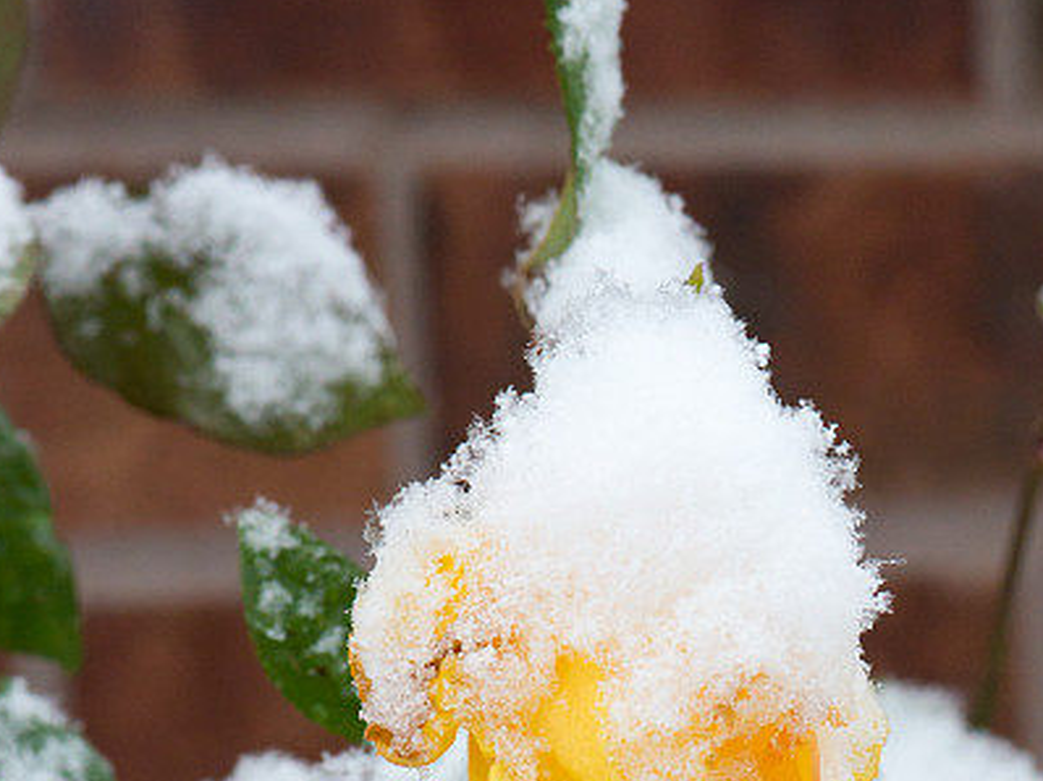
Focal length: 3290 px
Operator: Need to know how long the green leaf at 224,315 is before moving on. [centimeters]
Robot: 5.4
Operator: Please tell me the depth of the thorny stem at 1012,575 as seen from the camera. [centimeters]
Robot: 48.8
Operator: Quick check: the green leaf at 224,315 wider than 2 cm?
Robot: yes
